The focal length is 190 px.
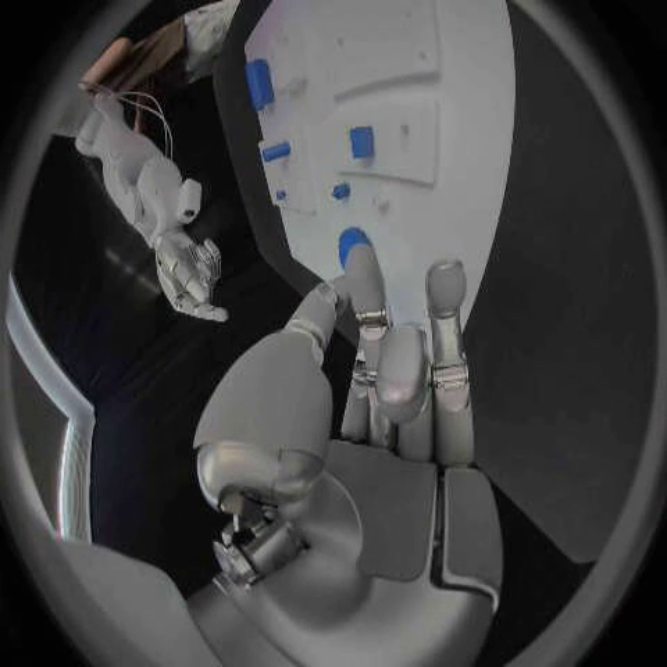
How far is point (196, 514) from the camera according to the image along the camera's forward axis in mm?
483

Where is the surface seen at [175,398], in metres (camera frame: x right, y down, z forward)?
(-0.902, 0.280, 0.811)

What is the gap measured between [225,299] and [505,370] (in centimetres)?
142.8

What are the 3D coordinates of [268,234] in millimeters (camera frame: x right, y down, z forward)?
(-187, -219, 473)

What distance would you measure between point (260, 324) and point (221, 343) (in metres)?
0.264

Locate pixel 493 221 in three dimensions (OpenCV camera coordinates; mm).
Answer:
(111, -65, 100)

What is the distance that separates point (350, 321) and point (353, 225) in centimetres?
15.2

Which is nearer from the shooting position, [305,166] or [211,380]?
[305,166]

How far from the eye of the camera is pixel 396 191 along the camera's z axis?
0.492 ft

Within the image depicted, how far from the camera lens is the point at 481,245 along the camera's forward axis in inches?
4.59

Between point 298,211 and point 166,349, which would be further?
point 166,349

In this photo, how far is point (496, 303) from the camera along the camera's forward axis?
132mm

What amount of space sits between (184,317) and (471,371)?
1.750 metres

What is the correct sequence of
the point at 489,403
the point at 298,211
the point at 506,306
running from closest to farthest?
the point at 506,306, the point at 489,403, the point at 298,211

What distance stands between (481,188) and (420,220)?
0.059m

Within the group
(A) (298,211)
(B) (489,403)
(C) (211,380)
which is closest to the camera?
(B) (489,403)

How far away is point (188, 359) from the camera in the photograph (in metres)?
0.974

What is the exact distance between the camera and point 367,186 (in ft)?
0.564

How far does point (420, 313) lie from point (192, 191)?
35.7 cm

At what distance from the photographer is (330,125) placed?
15.4 centimetres

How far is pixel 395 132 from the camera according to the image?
11.4cm

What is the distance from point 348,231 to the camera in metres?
0.225

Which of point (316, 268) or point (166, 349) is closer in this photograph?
point (316, 268)
